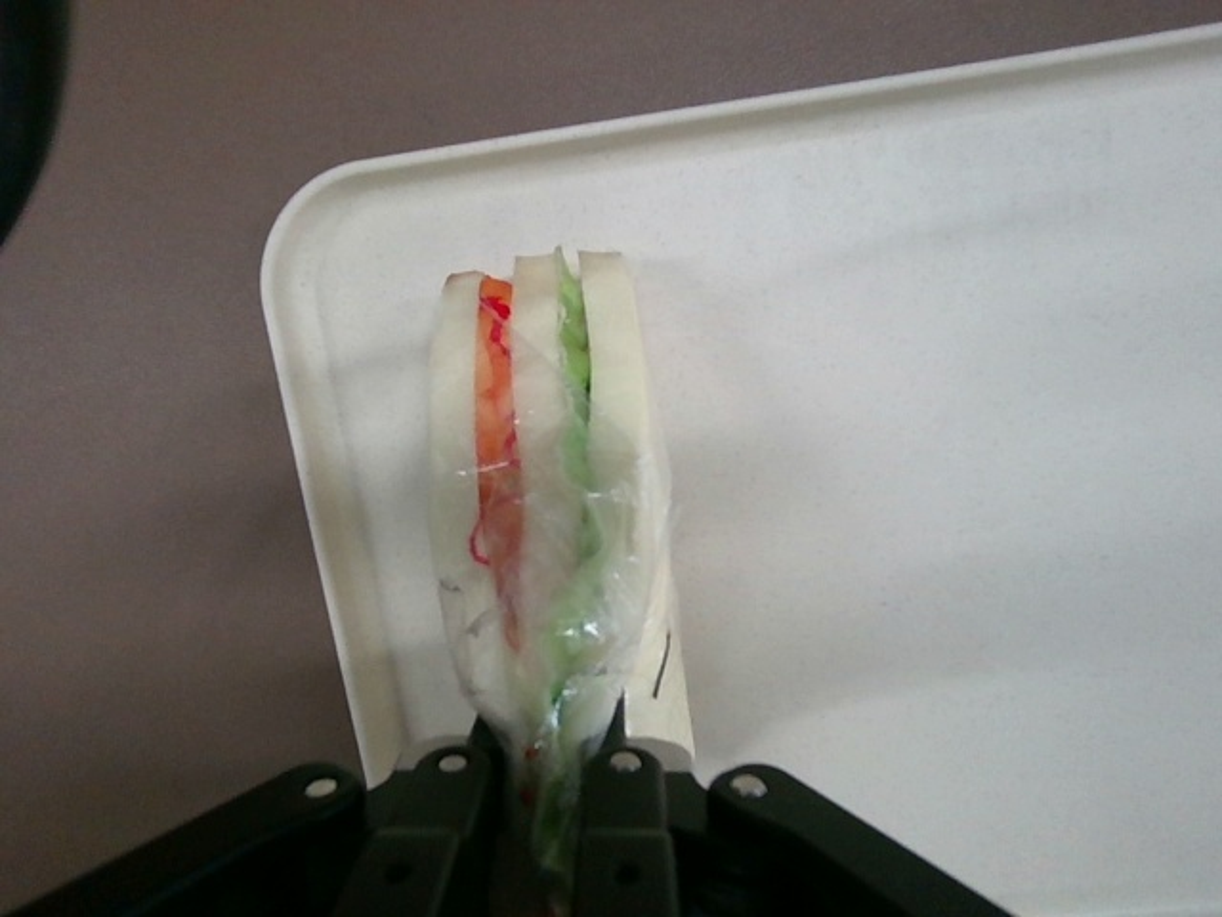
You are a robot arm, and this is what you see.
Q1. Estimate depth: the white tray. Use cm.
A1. 20.6 centimetres

